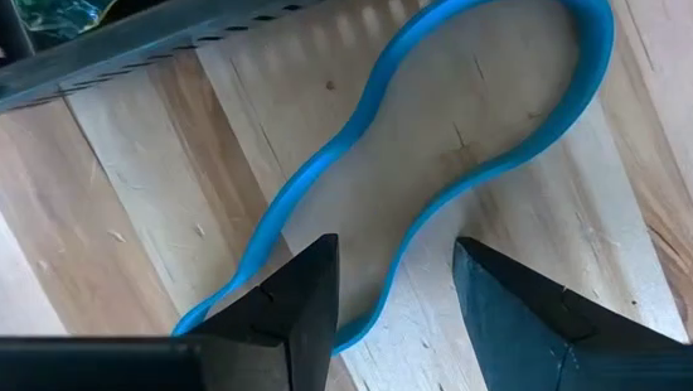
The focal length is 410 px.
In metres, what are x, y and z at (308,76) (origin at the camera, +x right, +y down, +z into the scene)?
(-0.009, -0.028, 0.095)

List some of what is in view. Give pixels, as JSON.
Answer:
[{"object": "blue rubber band", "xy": [461, 136]}]

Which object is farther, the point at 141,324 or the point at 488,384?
the point at 141,324

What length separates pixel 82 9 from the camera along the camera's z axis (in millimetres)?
100

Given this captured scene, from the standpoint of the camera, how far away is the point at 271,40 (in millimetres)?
95

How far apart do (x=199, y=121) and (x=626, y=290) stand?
10.9 cm

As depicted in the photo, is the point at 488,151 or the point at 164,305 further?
the point at 164,305

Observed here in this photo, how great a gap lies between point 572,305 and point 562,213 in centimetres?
2.8

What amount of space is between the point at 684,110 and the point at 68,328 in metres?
0.171

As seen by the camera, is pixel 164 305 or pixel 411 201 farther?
pixel 164 305

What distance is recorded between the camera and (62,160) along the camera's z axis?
11.4 centimetres

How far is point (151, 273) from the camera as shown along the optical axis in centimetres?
11.6

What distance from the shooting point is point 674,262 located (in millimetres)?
87

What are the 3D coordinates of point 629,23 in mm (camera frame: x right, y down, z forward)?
(57, -35, 78)

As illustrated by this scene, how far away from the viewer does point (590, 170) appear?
0.280ft

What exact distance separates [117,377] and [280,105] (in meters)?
0.072

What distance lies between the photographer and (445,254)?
98 mm

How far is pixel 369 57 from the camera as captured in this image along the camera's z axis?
91 millimetres
